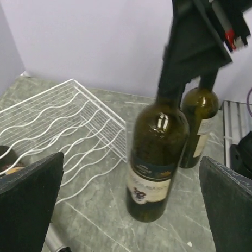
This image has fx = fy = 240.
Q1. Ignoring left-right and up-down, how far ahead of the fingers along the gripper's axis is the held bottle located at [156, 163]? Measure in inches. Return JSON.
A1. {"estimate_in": 3.4}

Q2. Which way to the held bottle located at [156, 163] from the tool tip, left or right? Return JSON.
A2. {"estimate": "right"}

